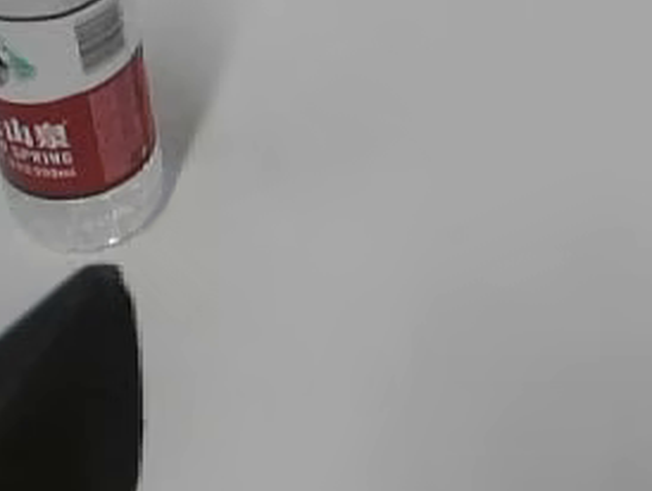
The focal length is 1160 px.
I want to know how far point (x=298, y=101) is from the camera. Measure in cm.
Point (x=298, y=101) has a depth from the camera of 56.4 cm.
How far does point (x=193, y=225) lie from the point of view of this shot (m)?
Point (x=193, y=225) appears at a camera distance of 0.514 m.
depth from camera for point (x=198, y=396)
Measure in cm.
Point (x=198, y=396) is at a depth of 45.5 cm.
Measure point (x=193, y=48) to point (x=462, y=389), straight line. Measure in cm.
Point (x=193, y=48) and point (x=462, y=389) sit about 24.5 cm from each other.
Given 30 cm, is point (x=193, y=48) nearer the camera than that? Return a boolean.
False
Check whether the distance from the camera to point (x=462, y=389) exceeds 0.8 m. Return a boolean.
False
